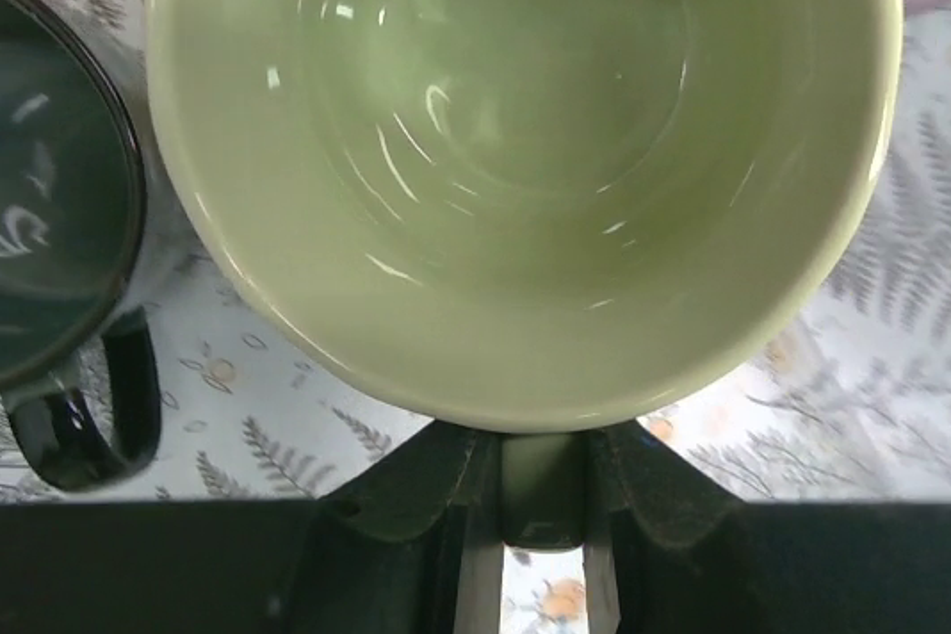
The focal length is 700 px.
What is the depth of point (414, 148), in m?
0.134
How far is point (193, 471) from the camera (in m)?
0.237
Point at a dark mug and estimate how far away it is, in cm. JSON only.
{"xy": [48, 221], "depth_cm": 20.8}
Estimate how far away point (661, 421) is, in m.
0.279
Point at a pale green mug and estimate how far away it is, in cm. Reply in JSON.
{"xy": [529, 132], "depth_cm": 14.1}
